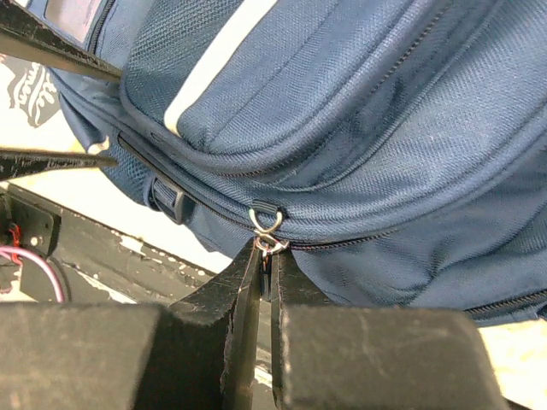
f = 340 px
From the lens, pixel [391, 57] is about 111 mm away.
Comparing how far pixel [48, 189] and pixel [334, 282] are from the camera, the farther is pixel [48, 189].
Relative to the camera, pixel [478, 32] sits at a depth of 109 mm.
Pixel [468, 27] is at a depth of 109 mm.
Measured point to point, pixel [48, 189] and pixel [478, 32] are 473 mm apart.
Measured from the camera, pixel [238, 391] is 72 mm away.
Measured from the camera, pixel [91, 274] is 384 mm away.
